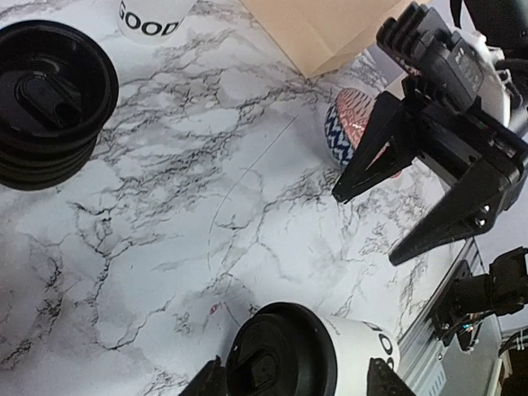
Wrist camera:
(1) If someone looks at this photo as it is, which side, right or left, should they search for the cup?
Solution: Left
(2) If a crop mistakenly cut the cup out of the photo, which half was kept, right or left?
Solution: Right
